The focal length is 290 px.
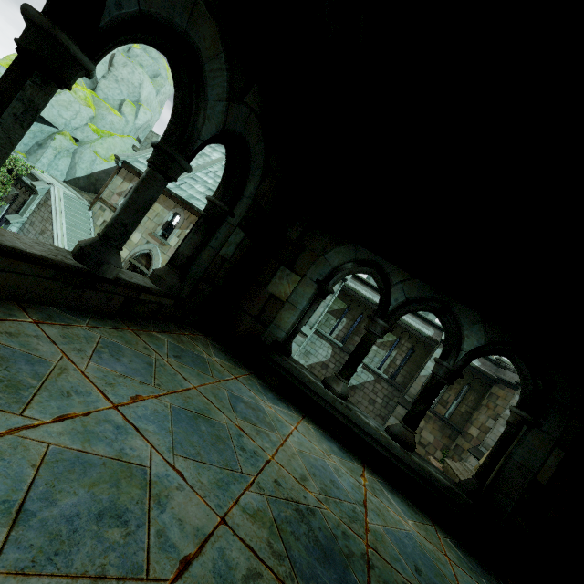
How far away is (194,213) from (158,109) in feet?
59.9

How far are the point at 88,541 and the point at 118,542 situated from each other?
10cm

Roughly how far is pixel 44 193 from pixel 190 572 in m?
22.7

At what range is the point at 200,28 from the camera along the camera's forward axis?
2008 mm

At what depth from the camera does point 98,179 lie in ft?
76.5

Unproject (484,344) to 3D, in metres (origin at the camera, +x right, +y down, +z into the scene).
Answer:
(2.30, 0.63, 3.48)

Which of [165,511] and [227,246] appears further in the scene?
[227,246]

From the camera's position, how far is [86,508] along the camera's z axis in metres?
1.12

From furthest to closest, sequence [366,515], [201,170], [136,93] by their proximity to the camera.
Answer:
[136,93], [201,170], [366,515]

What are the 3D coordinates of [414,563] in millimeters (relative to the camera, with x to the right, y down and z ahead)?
(928, 2052, 2207)

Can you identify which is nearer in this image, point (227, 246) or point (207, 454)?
point (207, 454)

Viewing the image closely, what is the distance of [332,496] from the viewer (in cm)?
233

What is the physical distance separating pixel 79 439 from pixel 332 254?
3.39 m

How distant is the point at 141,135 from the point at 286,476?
33064 mm

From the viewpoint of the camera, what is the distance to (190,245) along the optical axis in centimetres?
335

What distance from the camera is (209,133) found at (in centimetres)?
256

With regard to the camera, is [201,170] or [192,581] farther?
[201,170]

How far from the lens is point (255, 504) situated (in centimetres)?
171

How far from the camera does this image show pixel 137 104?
84.3 feet

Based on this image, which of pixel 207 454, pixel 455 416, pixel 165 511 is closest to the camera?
pixel 165 511

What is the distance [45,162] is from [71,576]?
2866 cm

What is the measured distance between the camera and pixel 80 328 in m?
2.24

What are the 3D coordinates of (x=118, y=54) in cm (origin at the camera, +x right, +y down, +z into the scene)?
(-1447, -1979, 2431)
